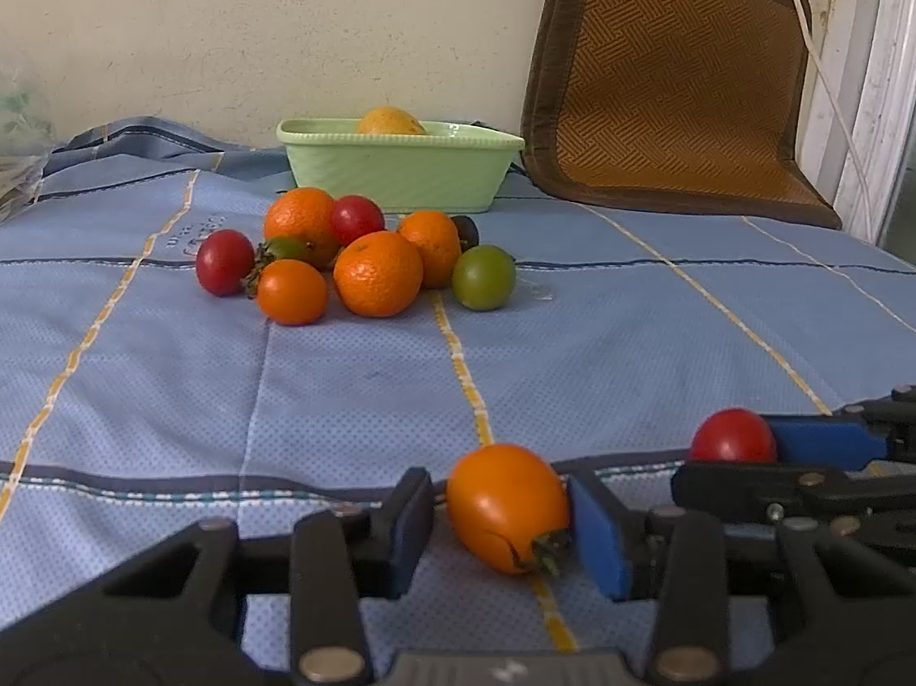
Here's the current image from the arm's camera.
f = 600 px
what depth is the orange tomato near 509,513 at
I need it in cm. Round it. Depth: 14 centimeters.
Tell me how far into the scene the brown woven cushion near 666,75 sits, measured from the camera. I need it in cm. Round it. Estimated at 57 centimeters.
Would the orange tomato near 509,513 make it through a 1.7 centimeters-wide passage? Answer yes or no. no
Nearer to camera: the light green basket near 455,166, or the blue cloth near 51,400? Going with the blue cloth.
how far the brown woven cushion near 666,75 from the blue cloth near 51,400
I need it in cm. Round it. Looks like 60 centimeters.
